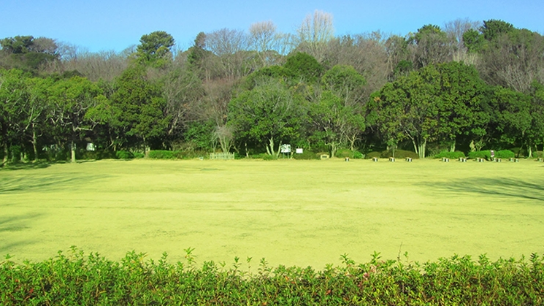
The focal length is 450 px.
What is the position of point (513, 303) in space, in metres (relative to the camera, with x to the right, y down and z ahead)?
(2.00, 1.24, 3.73)

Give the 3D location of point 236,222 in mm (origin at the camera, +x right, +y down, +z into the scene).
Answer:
(-870, 1690, 11127)

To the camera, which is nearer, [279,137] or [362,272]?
[362,272]

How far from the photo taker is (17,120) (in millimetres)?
35330

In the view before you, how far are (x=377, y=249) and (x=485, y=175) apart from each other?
58.7 feet

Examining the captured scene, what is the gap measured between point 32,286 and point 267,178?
1859cm

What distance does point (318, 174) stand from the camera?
24543 mm

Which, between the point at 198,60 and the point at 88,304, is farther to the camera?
the point at 198,60

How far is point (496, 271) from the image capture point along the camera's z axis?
4390mm

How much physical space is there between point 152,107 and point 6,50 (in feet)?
138

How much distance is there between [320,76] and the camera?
52635 mm

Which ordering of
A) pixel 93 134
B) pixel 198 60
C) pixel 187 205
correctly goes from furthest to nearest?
pixel 198 60, pixel 93 134, pixel 187 205

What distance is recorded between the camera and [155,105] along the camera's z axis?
4640 cm

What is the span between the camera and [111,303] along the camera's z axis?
379 cm

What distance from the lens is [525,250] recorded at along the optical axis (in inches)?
319

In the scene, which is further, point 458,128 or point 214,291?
point 458,128

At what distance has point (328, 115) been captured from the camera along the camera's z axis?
43147 mm

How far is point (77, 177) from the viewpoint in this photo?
24.2 m

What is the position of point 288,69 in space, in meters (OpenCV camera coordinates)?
(1.86, -9.28, 50.00)

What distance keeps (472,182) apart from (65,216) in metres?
16.3

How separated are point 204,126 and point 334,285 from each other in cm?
4598

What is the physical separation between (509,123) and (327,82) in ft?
58.3

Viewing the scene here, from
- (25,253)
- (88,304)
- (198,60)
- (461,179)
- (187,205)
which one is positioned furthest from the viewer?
(198,60)
